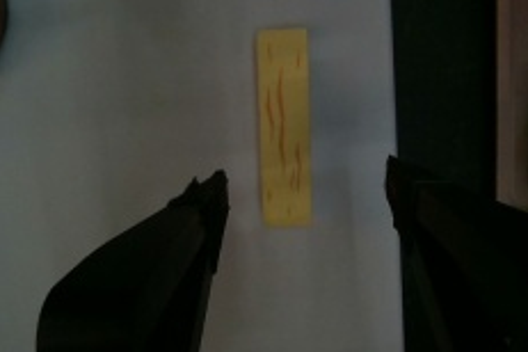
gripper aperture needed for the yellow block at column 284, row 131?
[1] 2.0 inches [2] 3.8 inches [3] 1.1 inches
3
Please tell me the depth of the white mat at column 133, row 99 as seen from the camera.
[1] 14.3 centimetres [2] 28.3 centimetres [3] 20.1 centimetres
3
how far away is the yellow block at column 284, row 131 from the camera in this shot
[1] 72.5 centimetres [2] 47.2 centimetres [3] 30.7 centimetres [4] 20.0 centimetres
4
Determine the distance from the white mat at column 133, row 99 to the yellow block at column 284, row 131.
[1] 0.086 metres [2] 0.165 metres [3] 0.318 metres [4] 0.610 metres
1
